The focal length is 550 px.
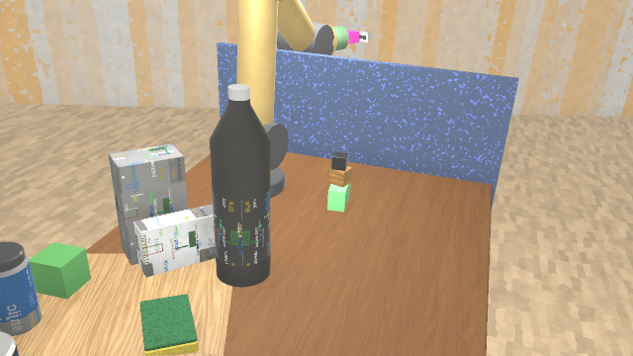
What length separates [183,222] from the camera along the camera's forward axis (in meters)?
0.89

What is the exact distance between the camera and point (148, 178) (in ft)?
2.88

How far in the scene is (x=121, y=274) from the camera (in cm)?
89.5

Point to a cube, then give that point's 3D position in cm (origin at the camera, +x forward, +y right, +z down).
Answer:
(59, 270), at (81.2, -37.2, 13.5)

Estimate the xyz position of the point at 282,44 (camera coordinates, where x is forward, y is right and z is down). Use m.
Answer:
(1.343, -0.081, -0.318)

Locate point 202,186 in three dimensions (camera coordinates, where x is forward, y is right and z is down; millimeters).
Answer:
(1201, -246, 19)

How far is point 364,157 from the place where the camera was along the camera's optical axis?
1.34 meters

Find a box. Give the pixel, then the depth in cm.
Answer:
(175,239), 89.1 cm

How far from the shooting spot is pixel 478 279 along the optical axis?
0.92 metres

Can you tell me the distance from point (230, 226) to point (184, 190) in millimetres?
134

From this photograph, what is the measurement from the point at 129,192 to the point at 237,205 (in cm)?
18.4

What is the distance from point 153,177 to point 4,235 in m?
1.70

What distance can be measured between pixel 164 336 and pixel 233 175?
238 mm

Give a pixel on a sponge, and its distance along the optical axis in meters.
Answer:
[168, 326], 0.748 meters

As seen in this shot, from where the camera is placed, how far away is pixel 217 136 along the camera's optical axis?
31.12 inches

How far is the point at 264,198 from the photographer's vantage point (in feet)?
2.73

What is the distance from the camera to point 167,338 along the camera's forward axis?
2.383 ft
